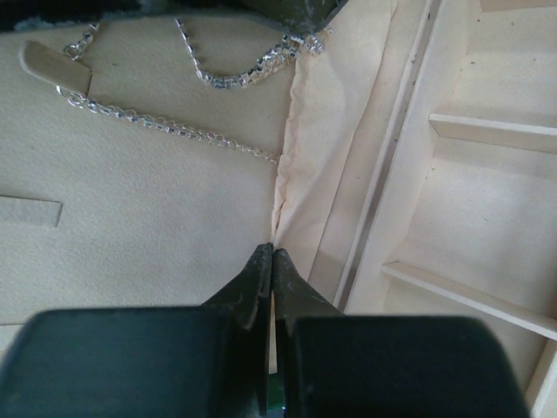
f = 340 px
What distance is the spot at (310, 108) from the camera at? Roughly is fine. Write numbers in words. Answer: One hundred forty-two millimetres
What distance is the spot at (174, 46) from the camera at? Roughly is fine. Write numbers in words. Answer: One hundred eighteen millimetres
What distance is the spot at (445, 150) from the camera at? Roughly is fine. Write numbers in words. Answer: Two hundred two millimetres
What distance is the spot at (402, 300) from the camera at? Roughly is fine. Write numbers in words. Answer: Two hundred seventeen millimetres
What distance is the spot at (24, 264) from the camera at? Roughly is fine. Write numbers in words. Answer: One hundred eleven millimetres
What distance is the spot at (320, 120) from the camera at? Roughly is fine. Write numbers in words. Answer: One hundred forty-four millimetres
